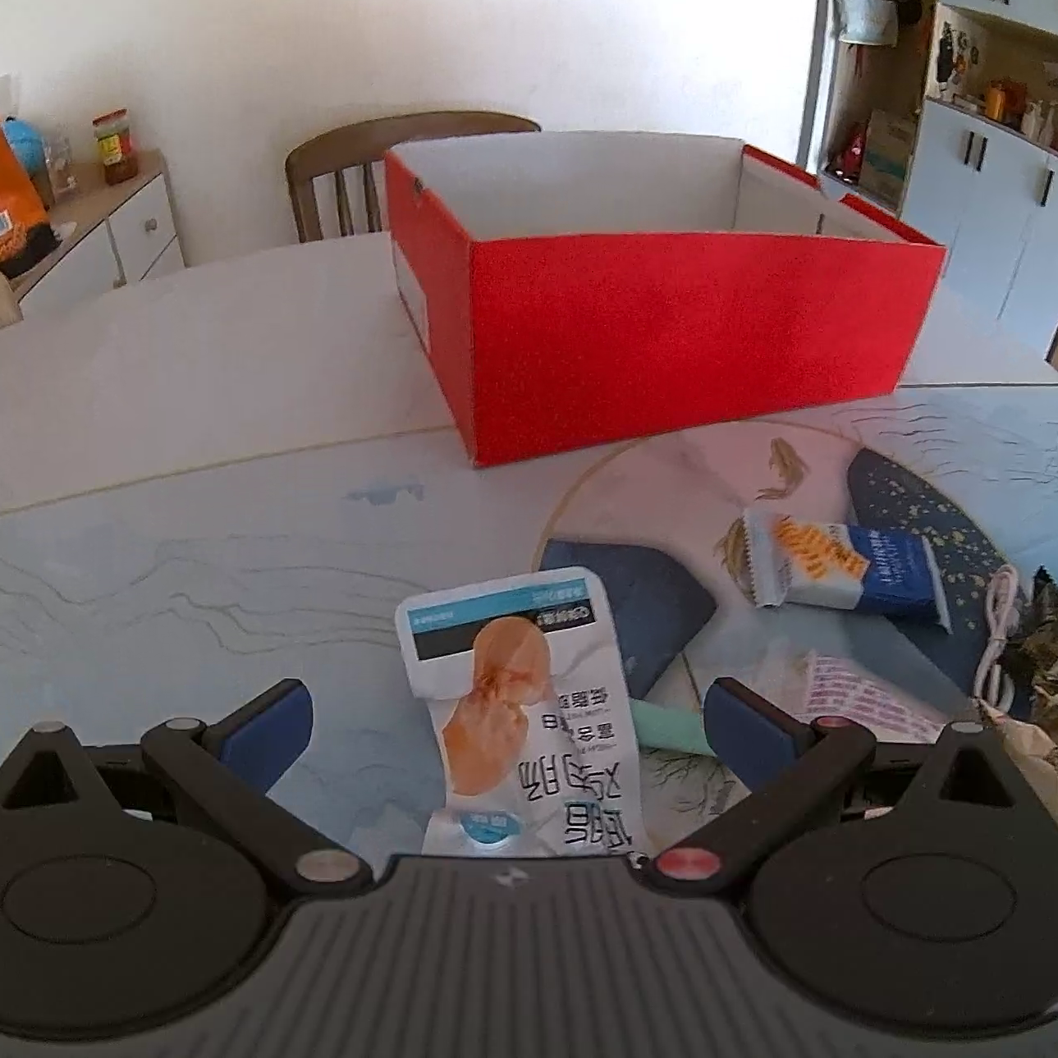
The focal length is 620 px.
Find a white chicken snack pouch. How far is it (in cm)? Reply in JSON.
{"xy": [513, 663], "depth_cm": 19.4}
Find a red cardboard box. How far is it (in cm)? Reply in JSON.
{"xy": [590, 285], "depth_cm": 22.0}
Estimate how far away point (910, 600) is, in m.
0.21
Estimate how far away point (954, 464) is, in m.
0.29
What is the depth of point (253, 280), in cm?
44.3
